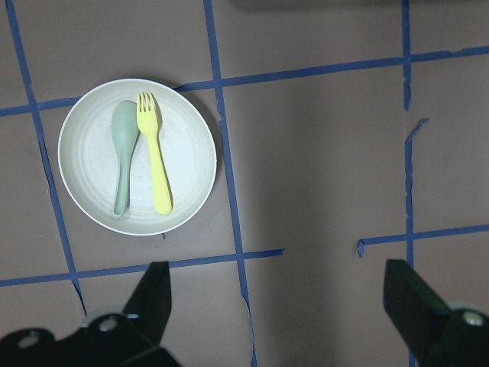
Should someone behind the camera, looking the same way, grab the plate at (87,158) with their left or right hand if they want to reach across their body?
Right
Should a rope on the plate at (87,158) be pulled leftwards to centre it in the frame?
No
